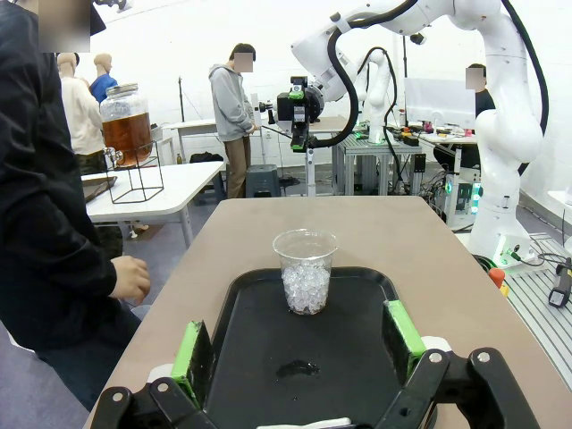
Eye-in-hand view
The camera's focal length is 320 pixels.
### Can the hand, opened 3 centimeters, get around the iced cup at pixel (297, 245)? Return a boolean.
false

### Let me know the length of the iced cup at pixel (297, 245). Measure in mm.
Probably 122 millimeters.

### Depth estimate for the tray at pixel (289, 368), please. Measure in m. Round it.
Maybe 0.37 meters.

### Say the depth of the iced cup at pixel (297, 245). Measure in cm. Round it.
47 centimeters or so.

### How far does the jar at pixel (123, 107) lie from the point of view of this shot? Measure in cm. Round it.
Roughly 83 centimeters from the viewpoint.

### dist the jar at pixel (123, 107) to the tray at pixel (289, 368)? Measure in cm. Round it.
roughly 87 centimeters

